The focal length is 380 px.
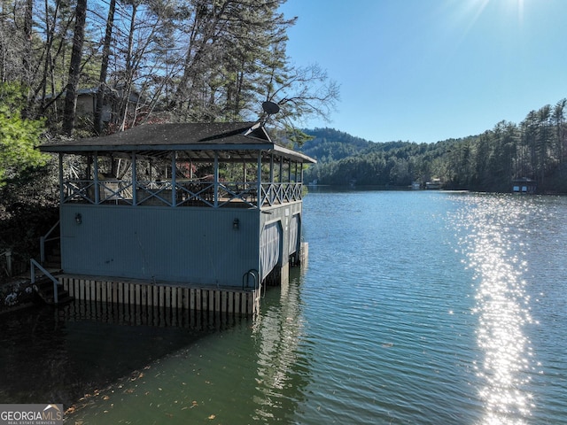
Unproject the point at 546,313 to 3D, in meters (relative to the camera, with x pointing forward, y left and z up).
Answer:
(12.80, -8.84, -3.42)

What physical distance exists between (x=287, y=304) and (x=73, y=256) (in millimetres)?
7412

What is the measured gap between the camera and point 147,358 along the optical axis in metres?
8.96

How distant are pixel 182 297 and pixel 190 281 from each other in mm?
550

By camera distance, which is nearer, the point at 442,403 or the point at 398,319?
the point at 442,403

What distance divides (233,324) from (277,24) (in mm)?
21788

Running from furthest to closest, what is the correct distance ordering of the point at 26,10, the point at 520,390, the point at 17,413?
the point at 26,10 > the point at 520,390 > the point at 17,413

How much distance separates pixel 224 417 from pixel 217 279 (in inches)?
205

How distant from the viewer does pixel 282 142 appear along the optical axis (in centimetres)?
2917

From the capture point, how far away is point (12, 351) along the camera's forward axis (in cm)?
906

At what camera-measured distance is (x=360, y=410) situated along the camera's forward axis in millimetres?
7332

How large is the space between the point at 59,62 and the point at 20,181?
19282 millimetres

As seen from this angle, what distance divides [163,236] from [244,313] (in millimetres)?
3478

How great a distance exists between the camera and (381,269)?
1872 cm

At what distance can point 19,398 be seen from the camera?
7.18m

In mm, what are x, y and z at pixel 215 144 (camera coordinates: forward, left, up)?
(10805, 1925, 1925)

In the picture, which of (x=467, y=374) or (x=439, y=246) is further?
(x=439, y=246)

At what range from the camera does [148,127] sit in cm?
1402

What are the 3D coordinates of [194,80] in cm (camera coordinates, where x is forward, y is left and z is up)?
(2342, 548, 816)

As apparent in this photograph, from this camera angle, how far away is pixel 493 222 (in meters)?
38.6

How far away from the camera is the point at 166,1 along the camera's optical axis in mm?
20312

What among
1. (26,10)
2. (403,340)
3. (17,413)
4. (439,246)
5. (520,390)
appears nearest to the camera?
(17,413)

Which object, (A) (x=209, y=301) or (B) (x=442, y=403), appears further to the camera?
(A) (x=209, y=301)
